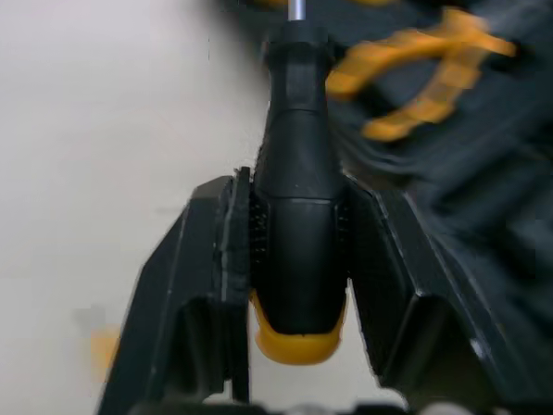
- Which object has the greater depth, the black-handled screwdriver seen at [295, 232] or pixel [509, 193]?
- My answer is pixel [509, 193].
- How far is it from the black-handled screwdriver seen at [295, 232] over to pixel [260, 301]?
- My estimate is 1.7 centimeters.
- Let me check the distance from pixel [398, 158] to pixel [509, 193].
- Around 5.3 centimeters.
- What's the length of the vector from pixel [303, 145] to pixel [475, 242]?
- My estimate is 12.2 centimeters.
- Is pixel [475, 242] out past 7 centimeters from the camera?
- yes
